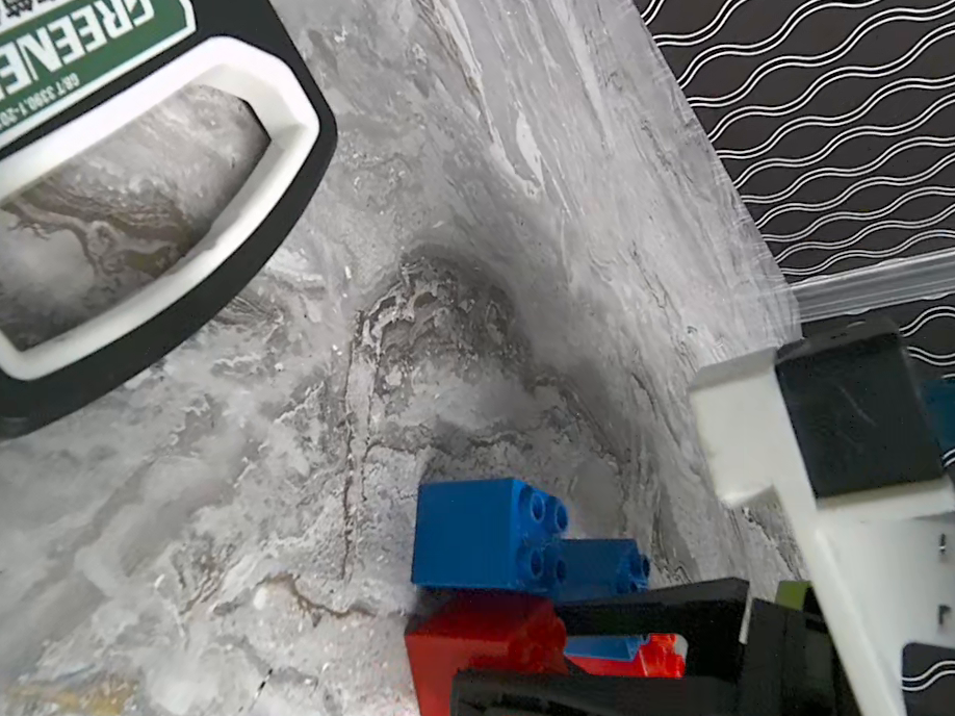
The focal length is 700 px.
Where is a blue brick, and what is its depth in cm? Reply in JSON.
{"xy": [489, 523], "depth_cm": 21.9}
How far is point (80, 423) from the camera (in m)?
0.153
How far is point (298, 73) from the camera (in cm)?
19.4
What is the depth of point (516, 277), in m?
0.319
